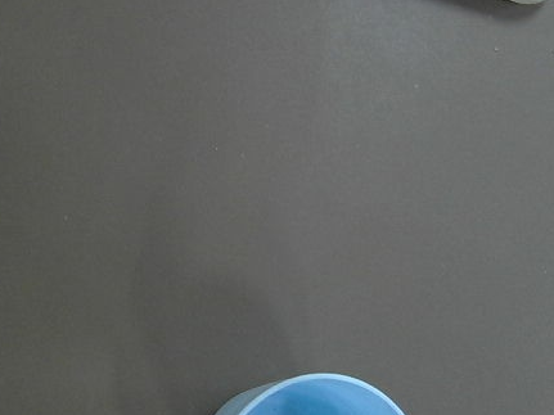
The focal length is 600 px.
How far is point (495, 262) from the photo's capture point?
12.37 inches

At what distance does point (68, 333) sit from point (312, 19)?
19.5 centimetres

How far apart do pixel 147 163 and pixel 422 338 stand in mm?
158

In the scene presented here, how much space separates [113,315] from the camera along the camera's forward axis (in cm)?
26.2

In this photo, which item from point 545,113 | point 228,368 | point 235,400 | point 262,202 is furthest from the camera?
point 545,113

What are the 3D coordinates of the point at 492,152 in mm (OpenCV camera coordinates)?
(120, -31, 329)

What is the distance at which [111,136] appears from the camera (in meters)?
0.278

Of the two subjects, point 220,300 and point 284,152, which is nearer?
point 220,300

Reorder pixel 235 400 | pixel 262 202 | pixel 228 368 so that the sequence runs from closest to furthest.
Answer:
pixel 235 400 < pixel 228 368 < pixel 262 202

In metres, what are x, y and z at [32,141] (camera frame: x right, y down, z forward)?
(-0.106, -0.029, 0.269)

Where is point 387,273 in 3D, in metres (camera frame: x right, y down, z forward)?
(0.056, 0.033, 0.297)

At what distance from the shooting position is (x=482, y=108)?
33.3 cm

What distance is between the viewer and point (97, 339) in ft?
0.846

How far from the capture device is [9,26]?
277 mm

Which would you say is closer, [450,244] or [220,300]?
[220,300]

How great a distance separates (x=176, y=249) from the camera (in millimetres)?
274

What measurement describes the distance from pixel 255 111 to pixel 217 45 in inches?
1.47

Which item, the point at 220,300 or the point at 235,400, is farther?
the point at 220,300

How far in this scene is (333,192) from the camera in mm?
299

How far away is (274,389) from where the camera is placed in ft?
0.615

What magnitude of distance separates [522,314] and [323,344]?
0.114 m

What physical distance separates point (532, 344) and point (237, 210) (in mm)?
173

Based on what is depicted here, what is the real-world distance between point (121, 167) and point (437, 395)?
187 millimetres
